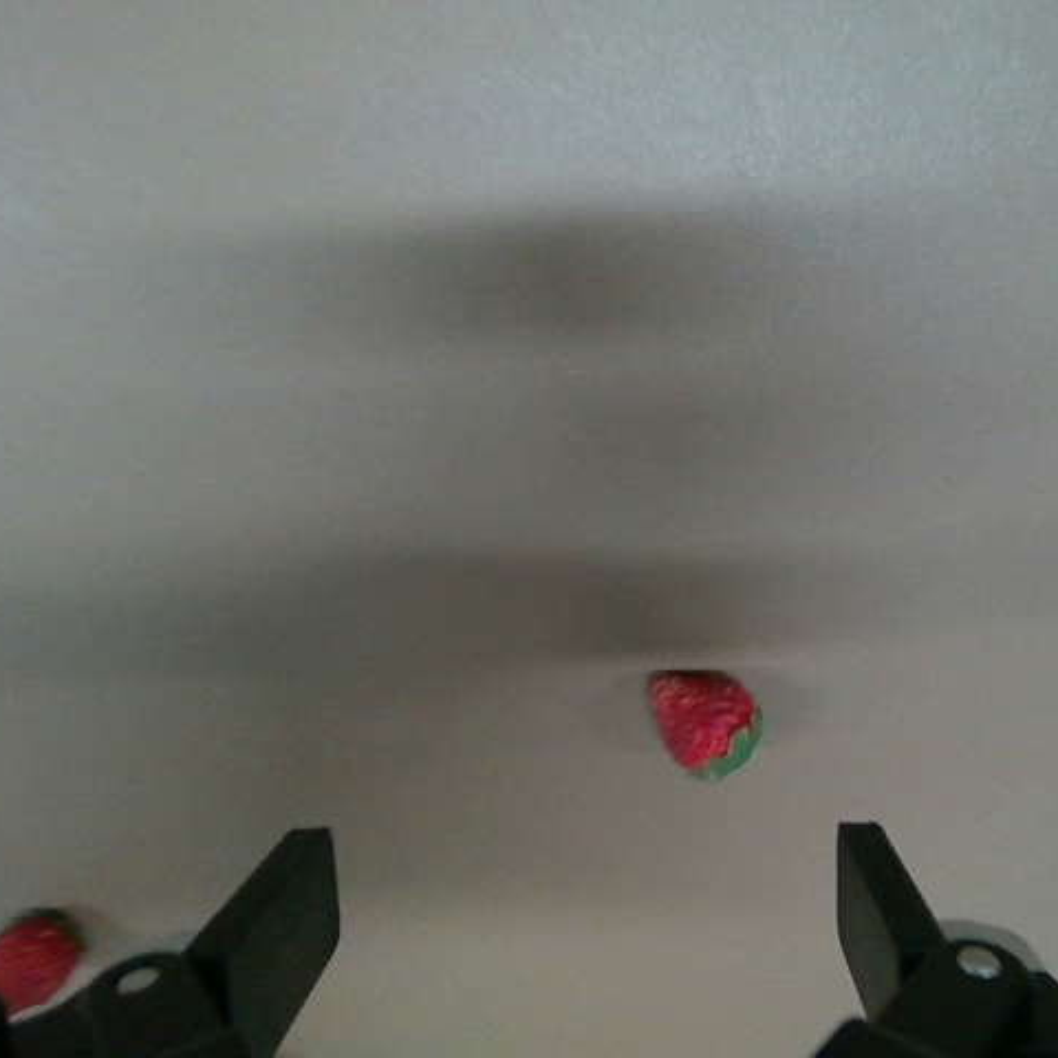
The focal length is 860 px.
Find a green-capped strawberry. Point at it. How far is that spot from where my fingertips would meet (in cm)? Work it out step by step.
Where the fingertips would meet: at (588, 843), depth ~ 16.4 cm
Green-capped strawberry: at (704, 719), depth ~ 27.5 cm
Forward = object depth - fingertip depth = 27.5 - 16.4 = 11.1 cm
Right of the fingertips ~ 3.0 cm
Down from the fingertips ~ 0.1 cm
Total distance = sqrt(forward**2 + right**2 + down**2) = sqrt(11.1**2 + 3.0**2 + 0.1**2) = 11.5 cm
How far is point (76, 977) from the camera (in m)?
0.347
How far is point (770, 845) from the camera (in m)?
0.316
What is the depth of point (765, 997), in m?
0.345
